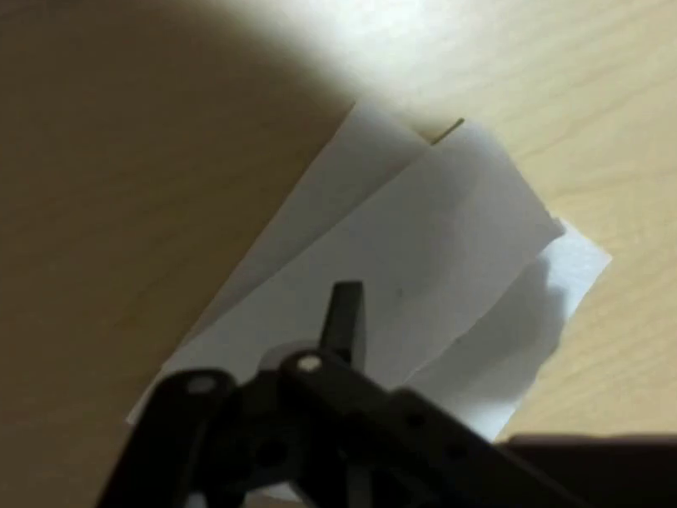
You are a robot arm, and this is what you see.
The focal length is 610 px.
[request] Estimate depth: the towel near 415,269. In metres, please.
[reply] It's roughly 0.239 m from the lens.
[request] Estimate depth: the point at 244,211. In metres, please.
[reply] It's roughly 0.228 m from the lens.
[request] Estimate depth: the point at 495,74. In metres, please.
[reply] It's roughly 0.222 m from the lens.
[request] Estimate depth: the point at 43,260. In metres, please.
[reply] It's roughly 0.226 m from the lens.
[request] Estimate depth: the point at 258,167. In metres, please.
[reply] It's roughly 0.224 m from the lens.
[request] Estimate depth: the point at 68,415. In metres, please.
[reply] It's roughly 0.243 m from the lens.
